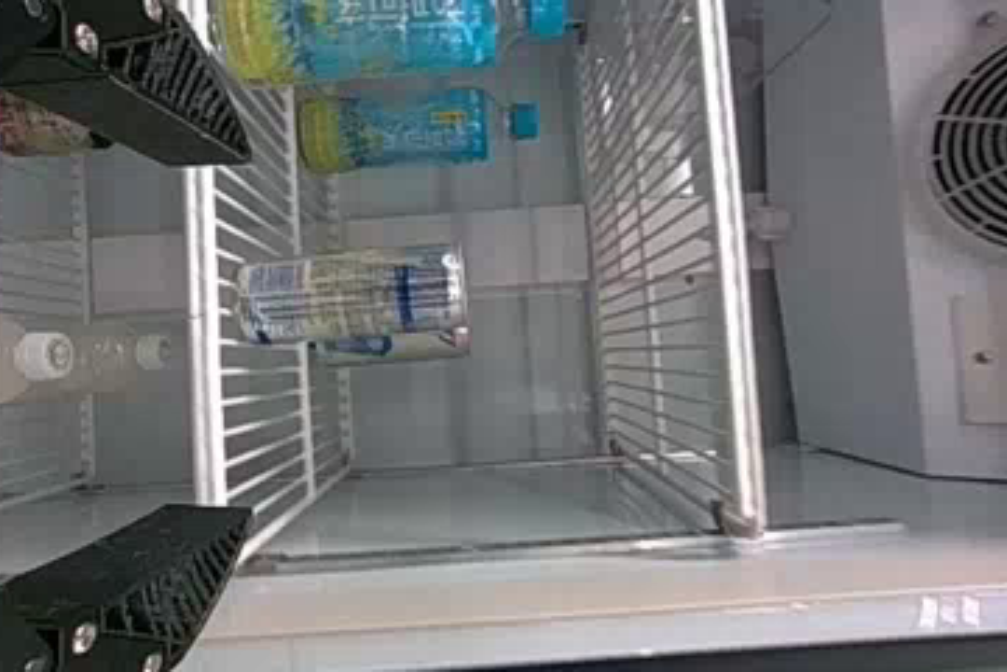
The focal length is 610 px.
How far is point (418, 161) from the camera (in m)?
0.53
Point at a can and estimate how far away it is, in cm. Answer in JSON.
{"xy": [365, 292], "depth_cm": 34.8}
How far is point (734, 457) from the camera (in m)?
0.32
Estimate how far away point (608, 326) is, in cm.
64.0
